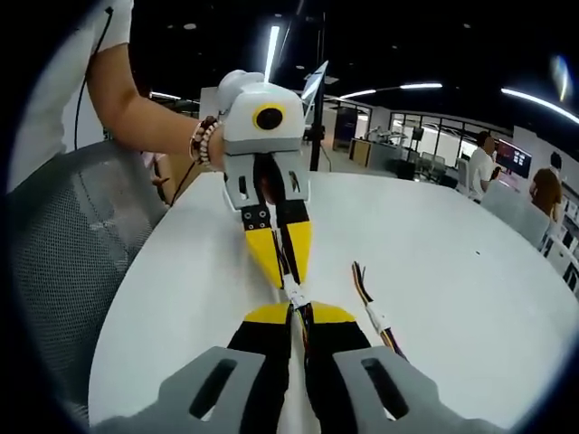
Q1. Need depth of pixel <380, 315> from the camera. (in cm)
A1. 14.9 cm

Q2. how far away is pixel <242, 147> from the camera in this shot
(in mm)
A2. 164 mm

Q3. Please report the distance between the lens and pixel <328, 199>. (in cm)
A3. 41.7 cm

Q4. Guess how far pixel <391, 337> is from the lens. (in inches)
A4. 5.0 in

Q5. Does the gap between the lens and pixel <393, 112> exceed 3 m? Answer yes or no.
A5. Yes

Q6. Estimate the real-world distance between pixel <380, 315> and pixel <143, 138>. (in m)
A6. 0.396 m

